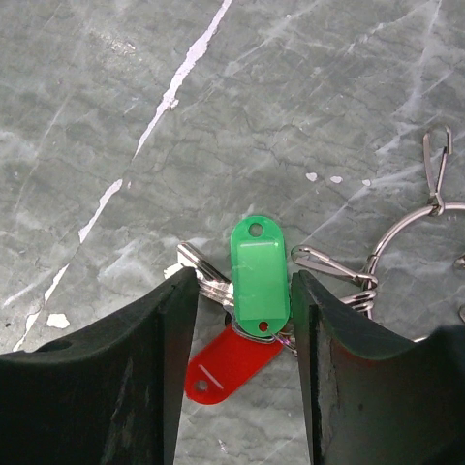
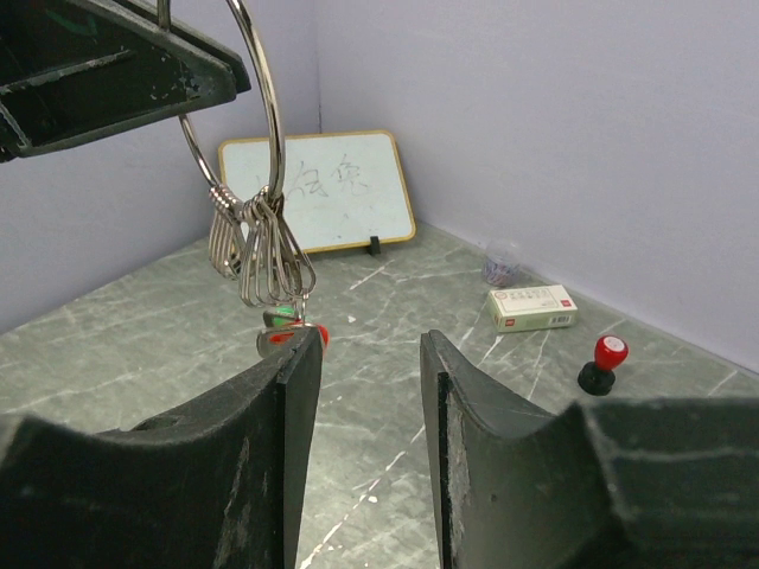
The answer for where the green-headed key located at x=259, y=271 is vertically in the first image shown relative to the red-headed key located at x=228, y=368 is up.
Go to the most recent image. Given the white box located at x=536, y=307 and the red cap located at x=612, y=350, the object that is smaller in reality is the red cap.
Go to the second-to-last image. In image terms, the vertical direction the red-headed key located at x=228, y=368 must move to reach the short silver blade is up.
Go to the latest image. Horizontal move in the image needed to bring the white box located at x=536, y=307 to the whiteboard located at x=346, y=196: left.
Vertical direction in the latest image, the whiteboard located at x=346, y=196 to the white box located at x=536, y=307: down.
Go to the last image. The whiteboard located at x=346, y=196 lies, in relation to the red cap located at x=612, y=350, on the left side of it in the image.
